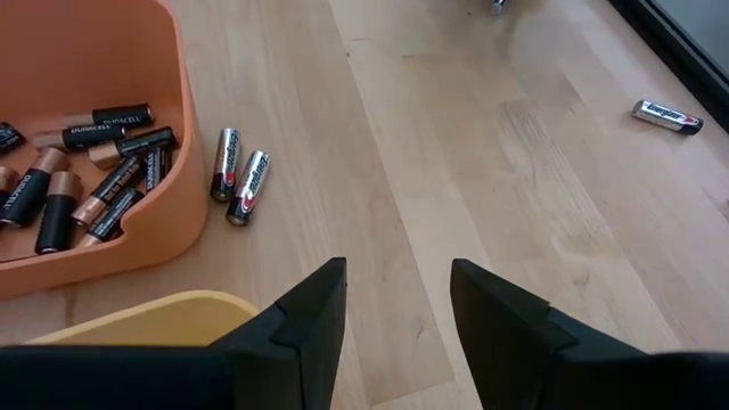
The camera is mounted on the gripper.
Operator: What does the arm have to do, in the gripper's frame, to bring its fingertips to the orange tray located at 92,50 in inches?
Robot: 6.9 inches to the left, 2.6 inches up, 5.5 inches forward
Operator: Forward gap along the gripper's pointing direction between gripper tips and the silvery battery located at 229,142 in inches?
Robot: 5.6 inches
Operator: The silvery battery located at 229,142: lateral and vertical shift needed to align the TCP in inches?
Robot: 4.0 inches to the left, 0.4 inches up
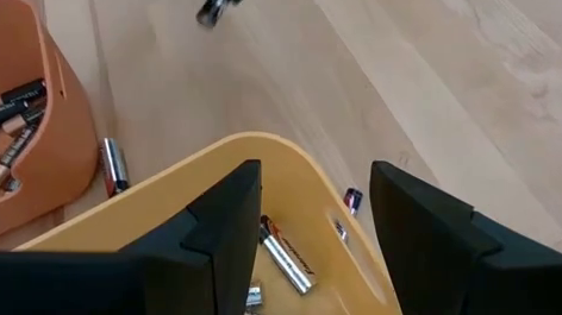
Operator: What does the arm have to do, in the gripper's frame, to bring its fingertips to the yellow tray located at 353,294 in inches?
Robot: 1.0 inches to the right, 4.1 inches down, 2.2 inches forward
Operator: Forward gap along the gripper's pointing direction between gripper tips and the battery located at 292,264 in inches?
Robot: 3.2 inches
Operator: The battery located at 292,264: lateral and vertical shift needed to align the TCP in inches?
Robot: 0.2 inches to the left, 4.3 inches down
